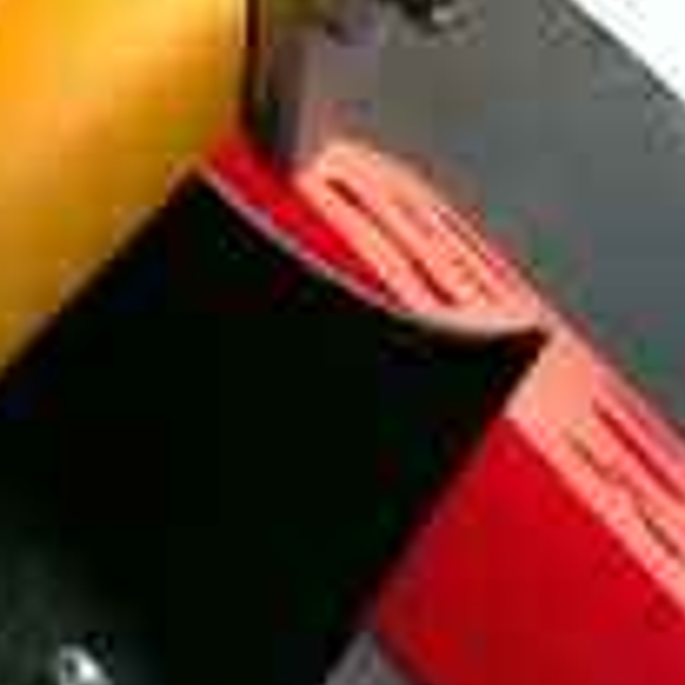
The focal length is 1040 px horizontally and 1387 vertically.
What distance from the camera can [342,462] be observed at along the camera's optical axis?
0.152 m

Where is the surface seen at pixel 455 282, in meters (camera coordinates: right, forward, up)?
(0.032, 0.320, 0.014)

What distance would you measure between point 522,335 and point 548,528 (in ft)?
0.325

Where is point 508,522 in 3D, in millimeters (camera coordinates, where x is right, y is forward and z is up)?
(35, 241, -29)

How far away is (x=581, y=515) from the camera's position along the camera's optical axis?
0.237 meters

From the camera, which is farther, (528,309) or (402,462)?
(528,309)

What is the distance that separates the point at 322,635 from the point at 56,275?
0.195 feet

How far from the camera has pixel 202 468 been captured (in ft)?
0.516

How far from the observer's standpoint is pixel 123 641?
0.523 ft

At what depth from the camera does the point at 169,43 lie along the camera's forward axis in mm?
125

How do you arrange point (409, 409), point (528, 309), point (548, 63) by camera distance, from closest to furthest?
point (409, 409), point (528, 309), point (548, 63)

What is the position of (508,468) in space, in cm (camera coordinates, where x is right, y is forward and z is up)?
(3.5, 24.1, -2.0)

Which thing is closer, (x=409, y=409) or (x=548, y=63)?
(x=409, y=409)

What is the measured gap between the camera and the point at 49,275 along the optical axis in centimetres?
11.8

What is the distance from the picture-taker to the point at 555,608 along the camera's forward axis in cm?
23.9

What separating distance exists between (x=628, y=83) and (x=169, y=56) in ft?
1.578

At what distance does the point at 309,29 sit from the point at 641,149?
1.551 feet

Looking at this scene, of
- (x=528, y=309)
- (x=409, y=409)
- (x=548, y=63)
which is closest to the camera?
(x=409, y=409)

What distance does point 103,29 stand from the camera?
12.0 cm

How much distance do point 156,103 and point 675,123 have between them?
19.06 inches

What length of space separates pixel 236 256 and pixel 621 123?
0.449 m

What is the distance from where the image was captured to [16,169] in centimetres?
11.3
